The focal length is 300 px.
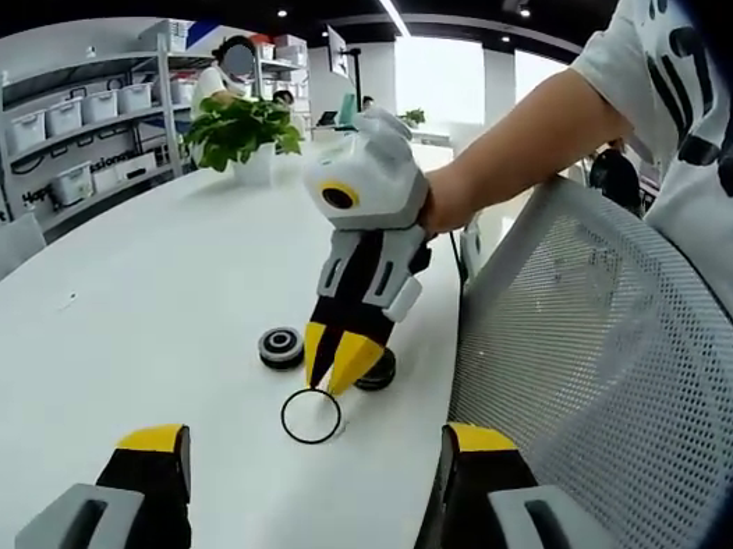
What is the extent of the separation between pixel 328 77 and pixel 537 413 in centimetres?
610.0

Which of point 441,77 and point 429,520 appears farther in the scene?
point 441,77

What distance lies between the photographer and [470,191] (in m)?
0.252

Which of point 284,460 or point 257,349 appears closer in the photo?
point 284,460

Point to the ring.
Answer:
[286,417]

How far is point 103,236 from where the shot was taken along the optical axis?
0.552 m

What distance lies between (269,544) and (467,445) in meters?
0.147

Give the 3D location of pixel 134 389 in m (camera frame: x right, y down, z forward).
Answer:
(-0.222, 0.109, 0.204)

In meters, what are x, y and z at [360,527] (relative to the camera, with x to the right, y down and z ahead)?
(0.002, 0.159, 0.137)

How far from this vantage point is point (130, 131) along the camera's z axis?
1.888m

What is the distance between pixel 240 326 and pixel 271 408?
4.51 inches

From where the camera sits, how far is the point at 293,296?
13.69 inches

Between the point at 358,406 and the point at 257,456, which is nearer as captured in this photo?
the point at 257,456

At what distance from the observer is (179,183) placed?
3.242 ft

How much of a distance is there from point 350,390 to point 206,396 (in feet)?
0.418

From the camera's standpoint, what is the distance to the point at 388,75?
4684 millimetres

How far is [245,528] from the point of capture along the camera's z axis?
12.5 cm

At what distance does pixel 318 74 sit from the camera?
4.784 meters
